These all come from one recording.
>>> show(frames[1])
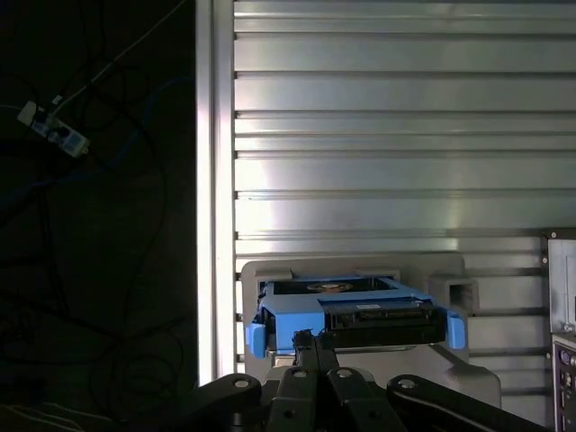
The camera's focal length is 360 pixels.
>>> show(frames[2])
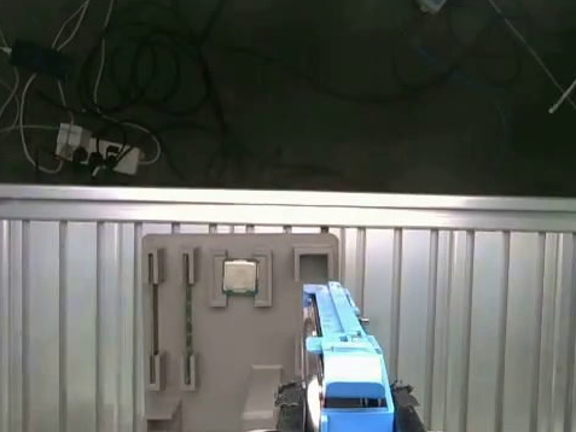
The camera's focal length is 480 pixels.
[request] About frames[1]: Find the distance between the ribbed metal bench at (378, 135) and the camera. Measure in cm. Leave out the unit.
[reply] 34.7
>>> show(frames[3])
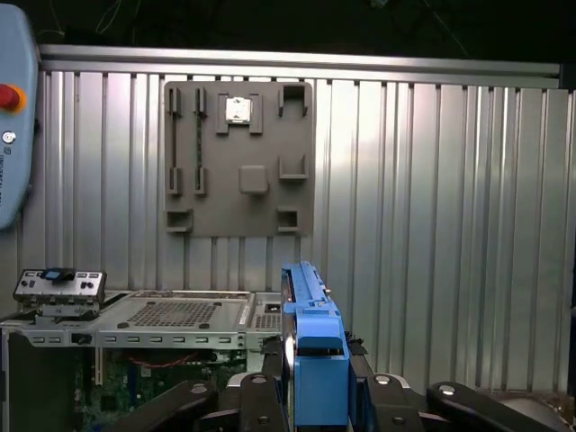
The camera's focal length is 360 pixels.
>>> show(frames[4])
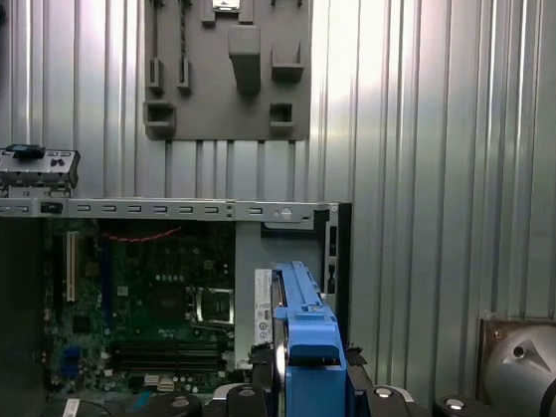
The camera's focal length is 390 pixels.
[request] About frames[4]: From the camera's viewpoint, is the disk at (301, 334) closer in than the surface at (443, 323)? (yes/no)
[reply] Yes.
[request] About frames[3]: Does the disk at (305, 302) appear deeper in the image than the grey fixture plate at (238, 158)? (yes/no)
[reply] No.
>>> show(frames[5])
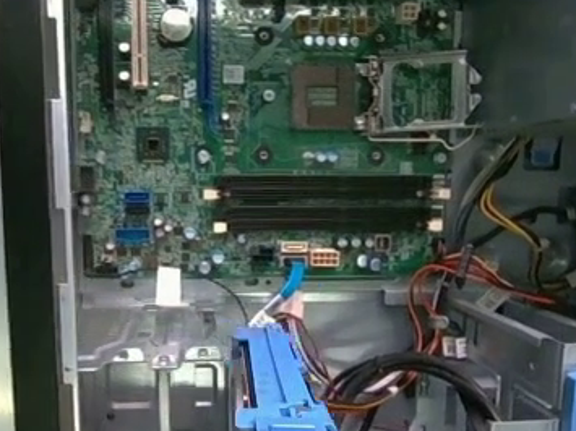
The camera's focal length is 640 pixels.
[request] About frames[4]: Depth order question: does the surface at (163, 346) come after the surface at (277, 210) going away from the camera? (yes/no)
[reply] Yes.
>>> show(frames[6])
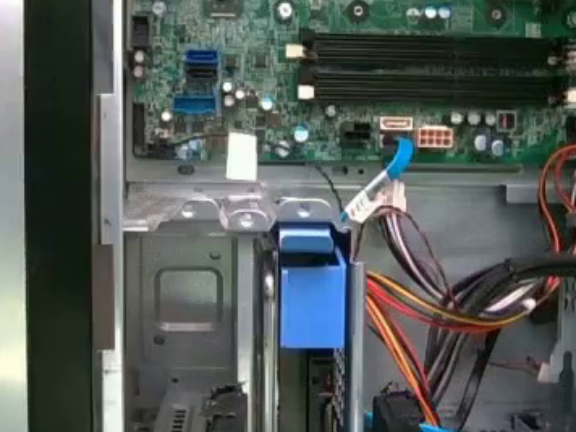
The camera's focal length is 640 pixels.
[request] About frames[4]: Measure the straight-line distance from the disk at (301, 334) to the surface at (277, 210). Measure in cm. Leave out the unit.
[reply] 20.8
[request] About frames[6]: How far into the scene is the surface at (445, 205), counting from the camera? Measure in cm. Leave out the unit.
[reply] 36.4
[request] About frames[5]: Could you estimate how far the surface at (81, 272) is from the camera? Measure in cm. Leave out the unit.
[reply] 41.5
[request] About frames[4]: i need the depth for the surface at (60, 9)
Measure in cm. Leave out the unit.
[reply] 49.7
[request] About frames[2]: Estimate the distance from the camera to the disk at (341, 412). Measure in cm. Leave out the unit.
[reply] 13.4
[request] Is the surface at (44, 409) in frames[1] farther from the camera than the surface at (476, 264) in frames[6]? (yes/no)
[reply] Yes.
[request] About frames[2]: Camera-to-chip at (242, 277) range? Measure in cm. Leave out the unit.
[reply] 48.9
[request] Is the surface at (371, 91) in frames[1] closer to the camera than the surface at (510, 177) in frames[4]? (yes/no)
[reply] Yes.
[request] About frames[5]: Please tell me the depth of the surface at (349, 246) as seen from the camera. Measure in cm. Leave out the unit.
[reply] 43.8
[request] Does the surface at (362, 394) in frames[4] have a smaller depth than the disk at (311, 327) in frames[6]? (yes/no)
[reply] Yes.
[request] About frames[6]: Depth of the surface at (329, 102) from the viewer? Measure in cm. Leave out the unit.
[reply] 33.5
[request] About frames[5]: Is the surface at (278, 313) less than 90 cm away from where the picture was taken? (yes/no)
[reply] Yes.
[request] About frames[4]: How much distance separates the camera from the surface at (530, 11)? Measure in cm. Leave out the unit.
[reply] 51.6
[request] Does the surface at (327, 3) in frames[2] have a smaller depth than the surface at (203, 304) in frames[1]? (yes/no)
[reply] No.
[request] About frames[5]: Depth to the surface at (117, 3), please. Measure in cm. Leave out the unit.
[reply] 40.7
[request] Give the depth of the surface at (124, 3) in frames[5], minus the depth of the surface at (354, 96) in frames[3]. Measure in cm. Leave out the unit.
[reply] -9.8
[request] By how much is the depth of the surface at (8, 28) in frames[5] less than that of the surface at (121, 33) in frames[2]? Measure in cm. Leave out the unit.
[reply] 107.7
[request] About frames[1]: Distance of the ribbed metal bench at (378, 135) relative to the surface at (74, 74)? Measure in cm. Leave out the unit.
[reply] 116.8
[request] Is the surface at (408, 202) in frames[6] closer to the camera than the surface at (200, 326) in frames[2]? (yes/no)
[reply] Yes.
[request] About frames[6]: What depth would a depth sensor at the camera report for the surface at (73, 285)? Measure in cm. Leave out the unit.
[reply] 18.3
